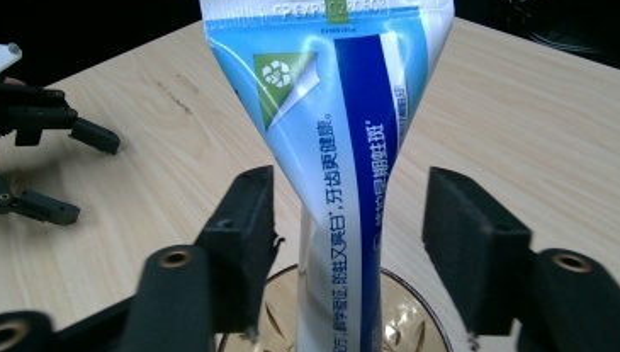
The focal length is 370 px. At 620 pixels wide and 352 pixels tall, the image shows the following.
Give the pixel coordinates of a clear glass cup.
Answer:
[417, 323]

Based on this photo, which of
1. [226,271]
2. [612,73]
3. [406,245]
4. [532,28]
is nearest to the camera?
[226,271]

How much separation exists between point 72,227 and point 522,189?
35.5 cm

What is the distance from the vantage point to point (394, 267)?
245 millimetres

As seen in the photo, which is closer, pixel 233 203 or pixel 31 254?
pixel 233 203

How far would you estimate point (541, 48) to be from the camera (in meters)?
0.382

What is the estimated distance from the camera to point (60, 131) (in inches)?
15.45

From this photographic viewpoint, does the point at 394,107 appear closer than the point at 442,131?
Yes

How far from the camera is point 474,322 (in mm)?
76

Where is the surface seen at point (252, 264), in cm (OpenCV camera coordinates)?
(-1.2, 1.8, 7.7)

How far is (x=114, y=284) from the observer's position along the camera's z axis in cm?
26.4

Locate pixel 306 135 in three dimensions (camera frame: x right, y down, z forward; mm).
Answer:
(-1, -9, 81)

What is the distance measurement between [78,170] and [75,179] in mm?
11

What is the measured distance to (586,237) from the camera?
0.790 feet

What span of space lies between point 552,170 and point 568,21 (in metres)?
1.581

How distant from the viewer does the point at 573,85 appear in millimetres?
338

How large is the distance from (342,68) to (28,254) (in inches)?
12.72

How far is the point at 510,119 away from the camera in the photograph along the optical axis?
0.320 m
